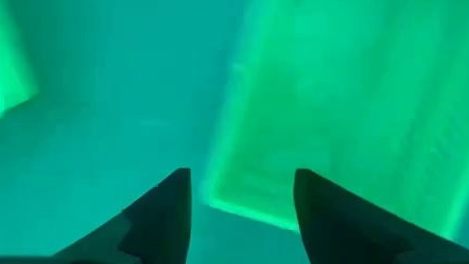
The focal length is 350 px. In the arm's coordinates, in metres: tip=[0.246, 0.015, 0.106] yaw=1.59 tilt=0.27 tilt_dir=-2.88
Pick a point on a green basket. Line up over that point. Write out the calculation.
Green basket: pixel (395, 17)
Where the gripper would land: (240, 140)
Error right in the image ≈ 0.089 m
Error up in the image ≈ 0.073 m
Image right, in the arm's axes = (cos(yaw), sin(yaw)) = (cos(1.59), sin(1.59)) = (-0.019, 1.000)
Image up, in the arm's axes = (-sin(yaw), cos(yaw)) = (-1.000, -0.019)
Move = error right × image right + error up × image up = 0.089 × (-0.019, 1.000) + 0.073 × (-1.000, -0.019) = (-0.075, 0.088) m
Goal = tip + move = (0.246, 0.015) + (-0.075, 0.088) = (0.171, 0.103) m
Distance to move = √((-0.075)² + 0.088²) = 0.116 m
Lined up already (within 0.02 m)? 0.116 ≥ 0.02, so no
